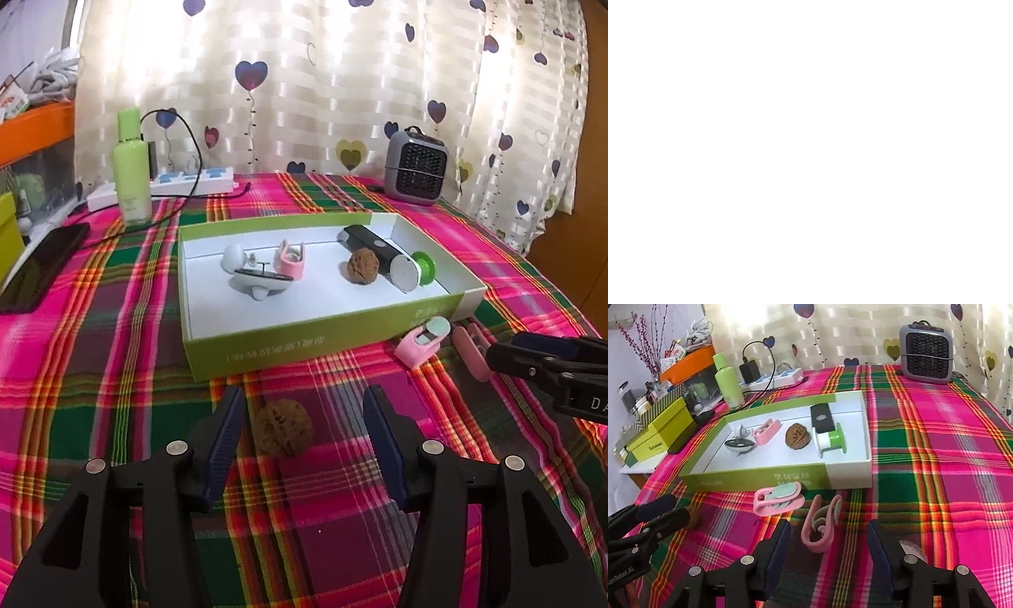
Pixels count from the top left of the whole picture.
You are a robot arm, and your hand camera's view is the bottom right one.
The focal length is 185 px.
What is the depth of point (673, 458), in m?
0.31
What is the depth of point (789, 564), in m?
0.13
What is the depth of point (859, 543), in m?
0.14
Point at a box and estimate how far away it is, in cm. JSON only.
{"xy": [798, 436], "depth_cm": 21.3}
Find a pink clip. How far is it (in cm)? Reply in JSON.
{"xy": [819, 526], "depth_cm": 13.5}
